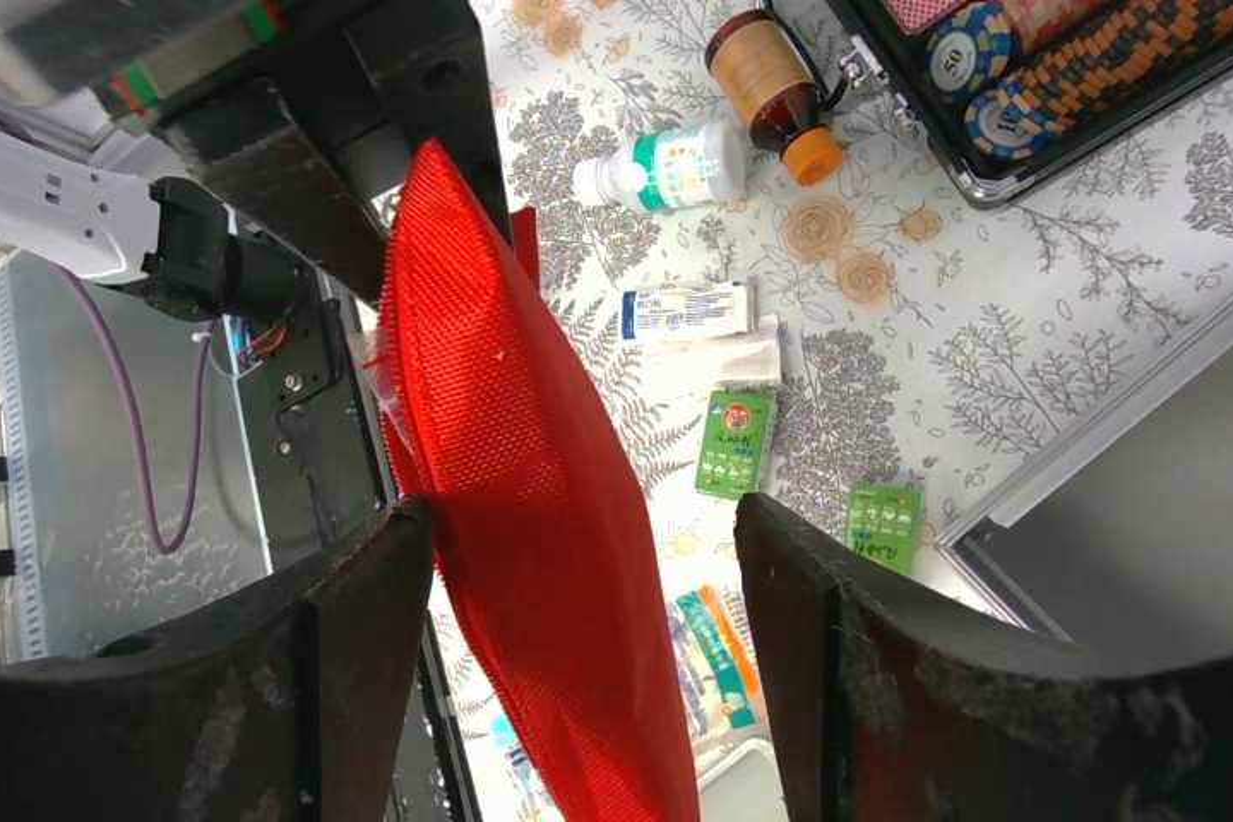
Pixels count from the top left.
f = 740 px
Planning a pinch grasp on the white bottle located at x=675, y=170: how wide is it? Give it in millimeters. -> approximately 43 millimeters
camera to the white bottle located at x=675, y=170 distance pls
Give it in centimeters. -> approximately 42.4 centimeters
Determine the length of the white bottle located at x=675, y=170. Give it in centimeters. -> approximately 10.6 centimeters
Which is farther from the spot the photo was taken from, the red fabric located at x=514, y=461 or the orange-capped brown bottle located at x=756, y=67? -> the orange-capped brown bottle
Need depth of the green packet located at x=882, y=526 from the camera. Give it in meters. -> approximately 0.375 meters
